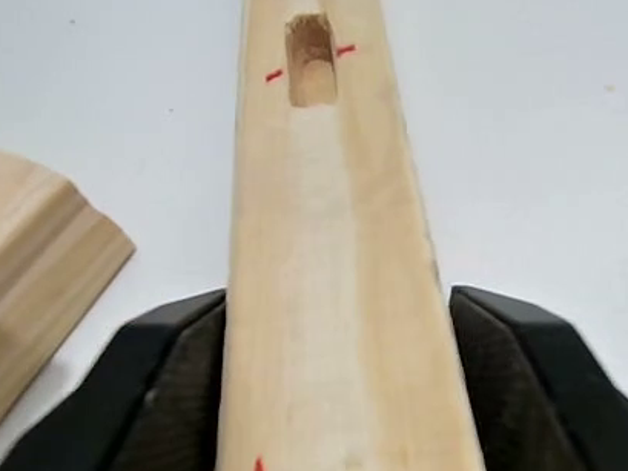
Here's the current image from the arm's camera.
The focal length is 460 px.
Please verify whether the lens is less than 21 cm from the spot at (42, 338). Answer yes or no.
yes
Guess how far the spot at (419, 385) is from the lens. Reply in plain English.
Close to 7.0 cm.
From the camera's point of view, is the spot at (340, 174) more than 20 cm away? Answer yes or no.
no
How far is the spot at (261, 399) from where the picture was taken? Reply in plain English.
I'd say 7.3 cm.
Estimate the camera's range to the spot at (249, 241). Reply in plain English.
9.3 cm, roughly.
